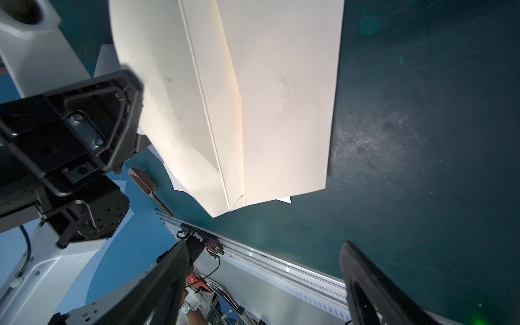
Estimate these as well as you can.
> What vertical offset, in the gripper frame, lies between the paper at x=253, y=98 and the gripper's approach axis?
1.8 inches up
> How far must I translate sideways so my jaws align with the paper at x=253, y=98?
0.4 inches to the left
> How far is the paper at x=253, y=98 beyond where the jaws currently end, along the gripper axis?
approximately 5.9 inches
